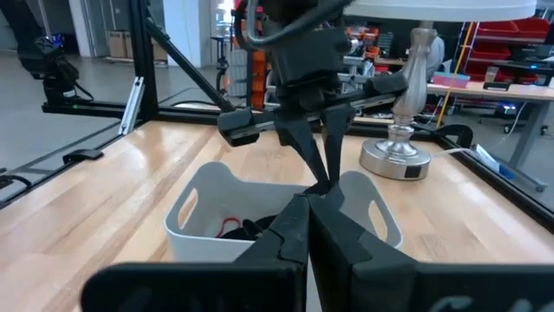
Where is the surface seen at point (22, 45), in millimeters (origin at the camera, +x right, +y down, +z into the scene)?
(-520, -226, 568)

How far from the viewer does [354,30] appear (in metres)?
1.756

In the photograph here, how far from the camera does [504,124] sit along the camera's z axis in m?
3.006

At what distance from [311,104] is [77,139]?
2.576 metres

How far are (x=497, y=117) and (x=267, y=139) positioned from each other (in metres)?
3.503

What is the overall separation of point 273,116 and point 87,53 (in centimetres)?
517.3

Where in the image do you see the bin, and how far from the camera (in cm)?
[353, 198], 31.2 cm

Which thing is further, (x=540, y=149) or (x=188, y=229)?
(x=540, y=149)

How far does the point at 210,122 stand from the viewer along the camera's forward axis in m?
0.650

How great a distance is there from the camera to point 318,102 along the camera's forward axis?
264 mm

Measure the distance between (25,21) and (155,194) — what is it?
488 millimetres

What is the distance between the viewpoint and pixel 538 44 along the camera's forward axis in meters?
2.791

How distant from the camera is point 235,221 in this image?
1.091ft

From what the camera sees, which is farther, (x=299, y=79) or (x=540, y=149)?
(x=540, y=149)

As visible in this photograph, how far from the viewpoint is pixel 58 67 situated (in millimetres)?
612

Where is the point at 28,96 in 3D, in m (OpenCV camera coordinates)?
(-2.910, -0.696, 3.239)

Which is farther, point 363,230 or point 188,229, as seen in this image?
point 188,229

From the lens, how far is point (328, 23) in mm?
228
